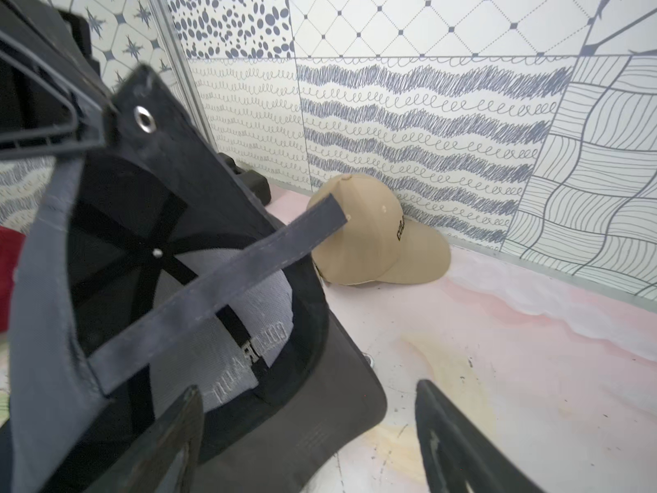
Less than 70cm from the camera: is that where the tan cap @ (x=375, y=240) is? Yep.
